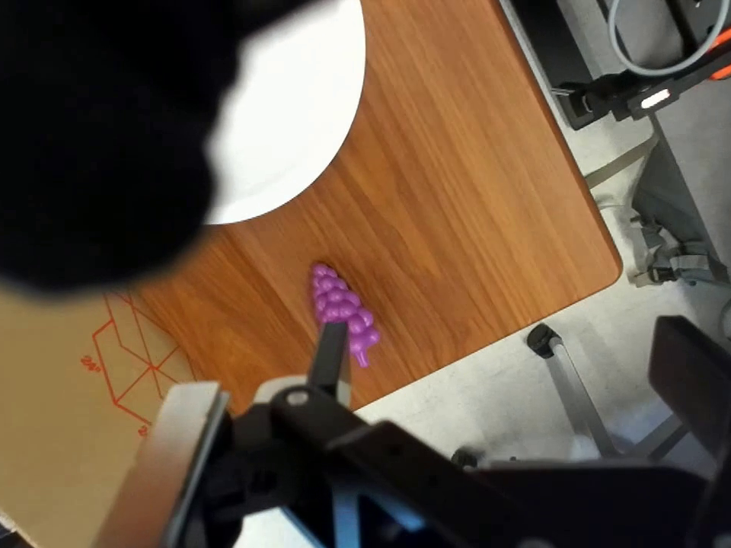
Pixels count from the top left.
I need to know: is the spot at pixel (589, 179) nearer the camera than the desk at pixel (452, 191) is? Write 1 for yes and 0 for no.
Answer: 0
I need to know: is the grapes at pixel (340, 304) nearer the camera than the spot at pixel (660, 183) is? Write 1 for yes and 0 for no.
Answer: 1
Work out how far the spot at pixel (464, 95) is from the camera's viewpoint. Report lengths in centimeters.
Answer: 38.3 centimeters
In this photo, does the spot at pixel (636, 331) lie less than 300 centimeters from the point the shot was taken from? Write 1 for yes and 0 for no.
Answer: 1
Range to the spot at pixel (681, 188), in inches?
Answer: 17.3 inches
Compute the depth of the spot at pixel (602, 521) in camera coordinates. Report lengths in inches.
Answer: 3.1 inches
